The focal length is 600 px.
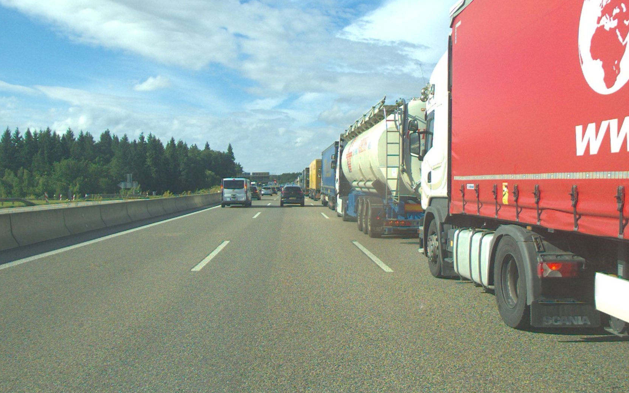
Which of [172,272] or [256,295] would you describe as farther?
[172,272]

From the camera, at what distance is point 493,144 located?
730 centimetres

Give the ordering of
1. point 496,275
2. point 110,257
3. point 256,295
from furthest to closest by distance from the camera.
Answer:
point 110,257 → point 256,295 → point 496,275

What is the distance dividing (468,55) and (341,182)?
21.2m

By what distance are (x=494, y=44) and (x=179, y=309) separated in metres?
4.95

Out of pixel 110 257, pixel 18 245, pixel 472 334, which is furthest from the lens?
pixel 18 245

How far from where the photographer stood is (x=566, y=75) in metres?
5.43

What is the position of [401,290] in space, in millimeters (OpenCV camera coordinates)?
(1271, 1314, 8882)

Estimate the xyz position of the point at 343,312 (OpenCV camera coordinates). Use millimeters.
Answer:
(349, 1340, 7347)

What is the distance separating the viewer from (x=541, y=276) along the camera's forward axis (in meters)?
6.02

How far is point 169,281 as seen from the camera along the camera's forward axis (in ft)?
31.4

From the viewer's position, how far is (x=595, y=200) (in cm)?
490

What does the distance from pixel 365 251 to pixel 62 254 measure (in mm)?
6828

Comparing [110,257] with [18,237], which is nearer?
[110,257]

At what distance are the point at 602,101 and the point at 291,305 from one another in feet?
14.5

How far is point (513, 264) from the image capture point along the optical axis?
6.86 metres

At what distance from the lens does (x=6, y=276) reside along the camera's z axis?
1007 centimetres

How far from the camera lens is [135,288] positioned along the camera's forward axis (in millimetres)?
8991

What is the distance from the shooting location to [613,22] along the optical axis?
4.56 meters

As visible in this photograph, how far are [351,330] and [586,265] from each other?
8.04ft

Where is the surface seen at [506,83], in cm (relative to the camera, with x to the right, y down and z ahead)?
(219, -122, 689)

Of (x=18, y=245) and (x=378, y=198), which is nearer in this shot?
(x=18, y=245)

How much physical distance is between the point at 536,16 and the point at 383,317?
3.52m
